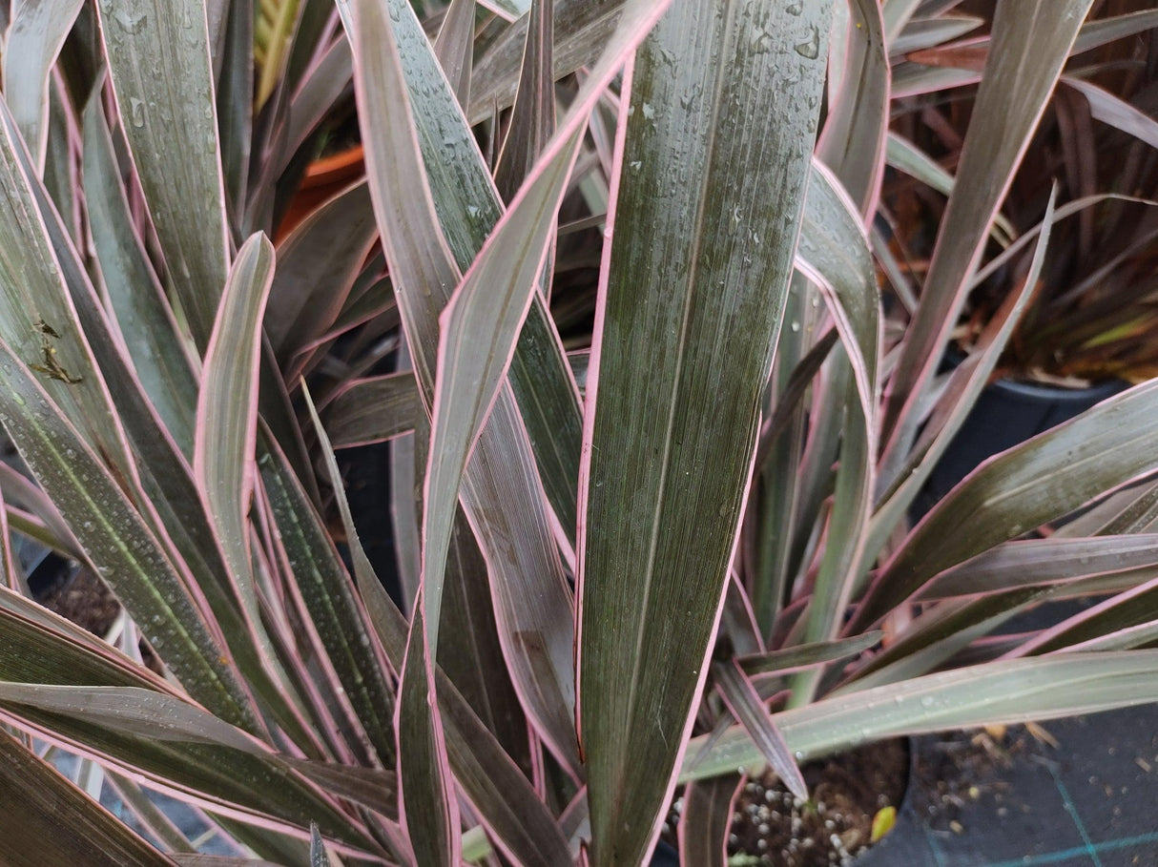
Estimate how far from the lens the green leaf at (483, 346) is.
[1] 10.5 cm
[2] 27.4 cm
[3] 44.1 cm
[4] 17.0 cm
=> 3
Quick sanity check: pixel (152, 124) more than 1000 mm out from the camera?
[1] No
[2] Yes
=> 1
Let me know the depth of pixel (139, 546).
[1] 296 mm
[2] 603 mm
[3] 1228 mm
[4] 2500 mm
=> 2
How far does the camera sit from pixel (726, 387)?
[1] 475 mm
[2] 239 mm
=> 1
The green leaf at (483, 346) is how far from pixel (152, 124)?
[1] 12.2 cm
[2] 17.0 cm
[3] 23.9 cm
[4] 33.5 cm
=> 4
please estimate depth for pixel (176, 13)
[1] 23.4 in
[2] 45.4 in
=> 1
